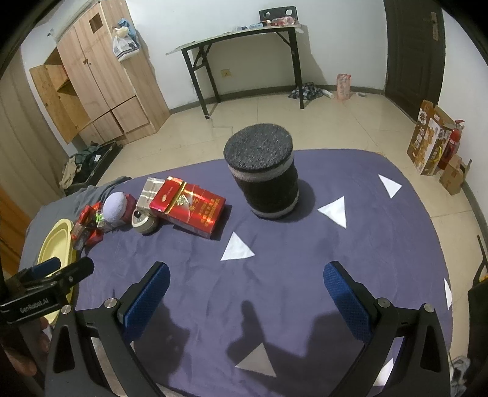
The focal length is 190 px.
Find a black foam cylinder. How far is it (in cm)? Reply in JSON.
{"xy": [258, 154], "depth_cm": 17.9}
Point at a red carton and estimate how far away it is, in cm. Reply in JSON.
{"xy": [190, 207], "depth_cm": 25.1}
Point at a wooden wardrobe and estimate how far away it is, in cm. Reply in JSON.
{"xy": [97, 97], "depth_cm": 137.0}
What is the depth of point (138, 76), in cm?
144.2
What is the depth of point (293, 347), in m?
0.156
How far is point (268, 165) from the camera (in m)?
0.170
